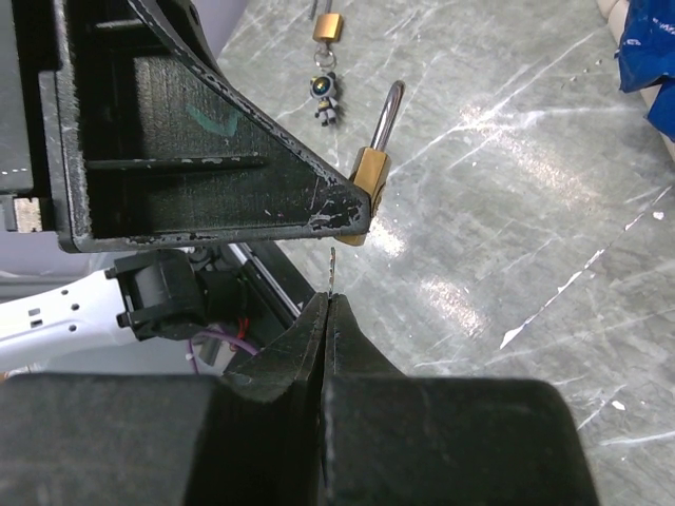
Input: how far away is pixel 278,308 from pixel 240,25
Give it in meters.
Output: 0.372 m
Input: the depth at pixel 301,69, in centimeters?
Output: 48.1 cm
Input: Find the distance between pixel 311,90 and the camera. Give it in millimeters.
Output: 443 mm
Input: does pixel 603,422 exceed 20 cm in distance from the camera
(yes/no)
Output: yes
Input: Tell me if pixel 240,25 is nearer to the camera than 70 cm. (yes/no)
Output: yes
